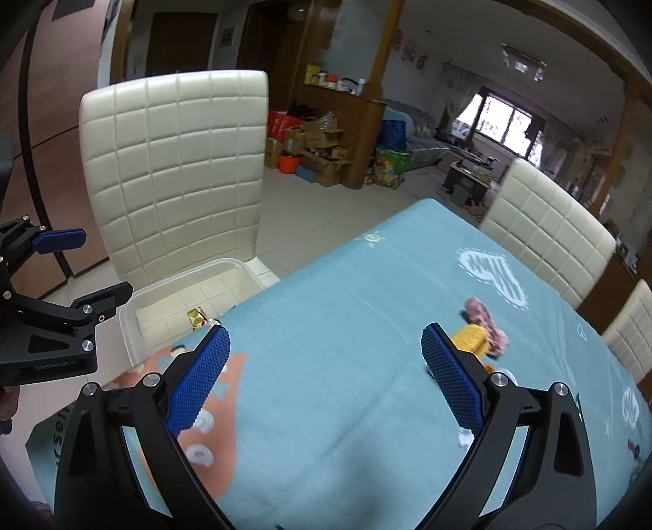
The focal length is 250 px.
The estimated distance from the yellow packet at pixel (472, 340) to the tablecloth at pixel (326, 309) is 0.16 metres.
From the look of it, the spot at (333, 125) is 2.00 metres from the camera.
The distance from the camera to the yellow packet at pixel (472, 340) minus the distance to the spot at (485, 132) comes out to -3.97 metres.
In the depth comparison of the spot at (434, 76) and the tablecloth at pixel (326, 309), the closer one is the tablecloth at pixel (326, 309).
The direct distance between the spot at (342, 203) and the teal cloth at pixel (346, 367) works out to 1.93 metres.
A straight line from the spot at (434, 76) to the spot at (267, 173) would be 4.38 metres long.
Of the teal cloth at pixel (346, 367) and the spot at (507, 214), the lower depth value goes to the teal cloth at pixel (346, 367).
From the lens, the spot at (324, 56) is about 1.92 metres away.
